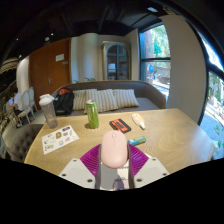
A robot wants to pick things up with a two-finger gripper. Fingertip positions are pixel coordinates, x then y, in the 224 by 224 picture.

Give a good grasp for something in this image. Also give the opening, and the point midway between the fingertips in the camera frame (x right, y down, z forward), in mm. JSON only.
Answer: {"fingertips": [[131, 120], [144, 121]], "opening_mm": 85, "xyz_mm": [159, 55, 522]}

